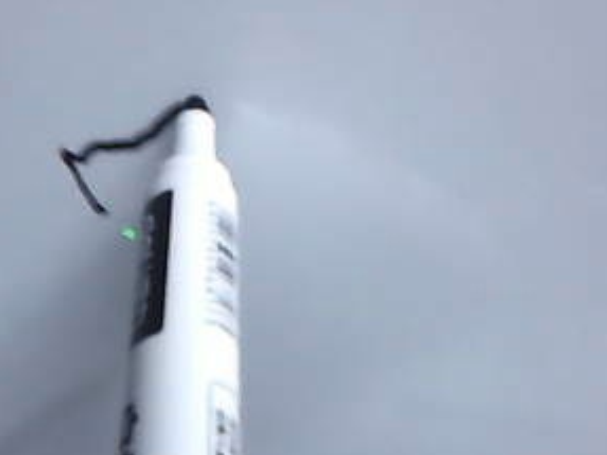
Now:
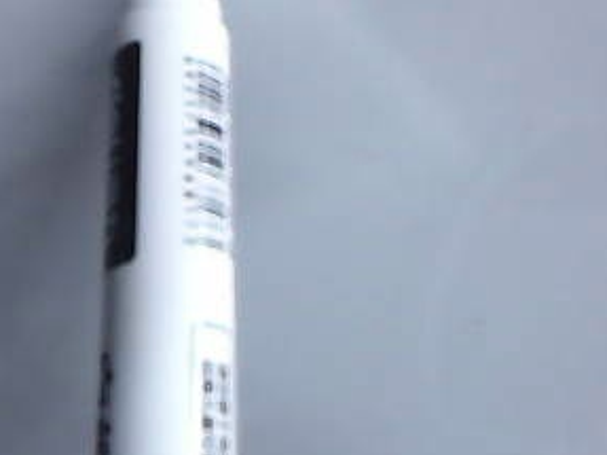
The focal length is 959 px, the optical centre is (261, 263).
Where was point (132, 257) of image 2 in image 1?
moved
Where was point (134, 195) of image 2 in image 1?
moved
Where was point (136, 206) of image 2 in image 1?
moved
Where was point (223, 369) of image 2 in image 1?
moved
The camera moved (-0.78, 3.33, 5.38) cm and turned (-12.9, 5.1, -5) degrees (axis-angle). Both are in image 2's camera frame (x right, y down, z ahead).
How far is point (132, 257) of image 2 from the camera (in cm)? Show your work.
Match in image 1: it moved, so can't triangulate
Depth ≈ 10.2 cm
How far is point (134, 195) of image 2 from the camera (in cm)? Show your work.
Match in image 1: it moved, so can't triangulate
Depth ≈ 10.5 cm
